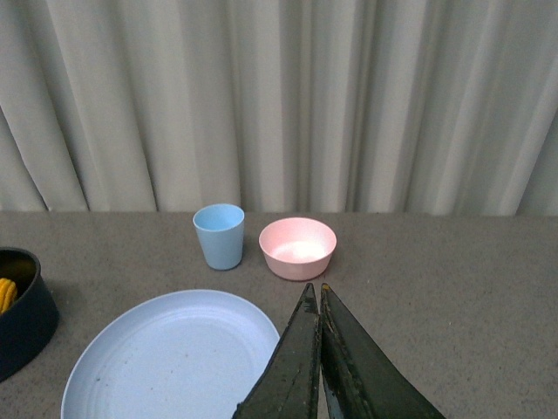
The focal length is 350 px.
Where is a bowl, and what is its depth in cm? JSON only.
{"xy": [297, 244], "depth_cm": 59.3}
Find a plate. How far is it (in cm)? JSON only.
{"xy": [188, 353], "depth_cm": 40.3}
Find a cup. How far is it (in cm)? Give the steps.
Location: (220, 222)
Endpoints: (218, 203), (218, 269)
Size in the image = 269 − 203 = 66 px
Actual size ≈ 10.5 cm
Distance = focal length × actual size / size in the image = 350 × 10.5 / 66 = 55.7 cm
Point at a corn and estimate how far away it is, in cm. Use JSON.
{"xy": [9, 290], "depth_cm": 45.9}
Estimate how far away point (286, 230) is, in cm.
59.3
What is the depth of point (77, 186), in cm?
69.1
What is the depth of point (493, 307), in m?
0.469
